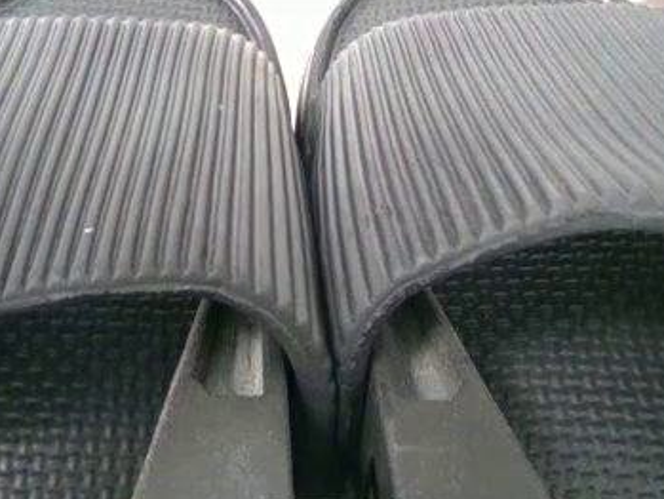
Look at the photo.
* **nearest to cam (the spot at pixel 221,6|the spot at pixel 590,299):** the spot at pixel 590,299
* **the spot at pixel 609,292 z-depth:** 11 centimeters
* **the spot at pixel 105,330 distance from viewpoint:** 9 centimeters
